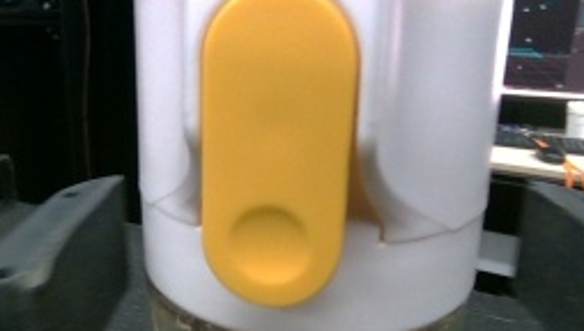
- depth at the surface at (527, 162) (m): 1.41
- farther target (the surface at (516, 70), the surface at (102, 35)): surface at (516, 70)
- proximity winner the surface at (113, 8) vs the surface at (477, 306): surface at (477, 306)
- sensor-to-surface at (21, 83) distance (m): 1.19
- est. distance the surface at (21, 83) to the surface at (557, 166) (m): 1.39
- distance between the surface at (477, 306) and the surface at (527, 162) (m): 1.30
